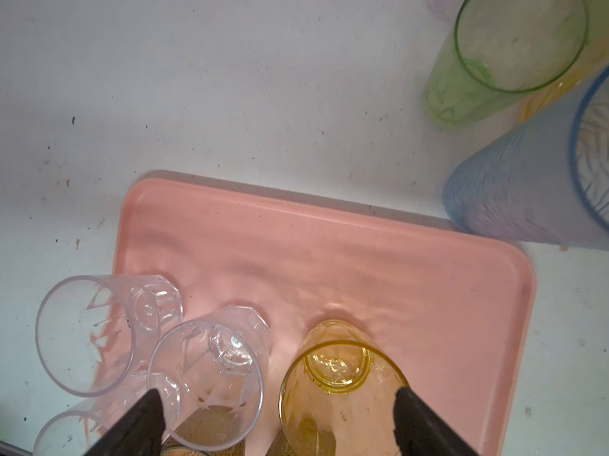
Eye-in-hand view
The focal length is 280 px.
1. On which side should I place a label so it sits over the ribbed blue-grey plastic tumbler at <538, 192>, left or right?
Right.
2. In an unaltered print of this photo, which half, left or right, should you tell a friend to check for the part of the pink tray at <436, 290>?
Right.
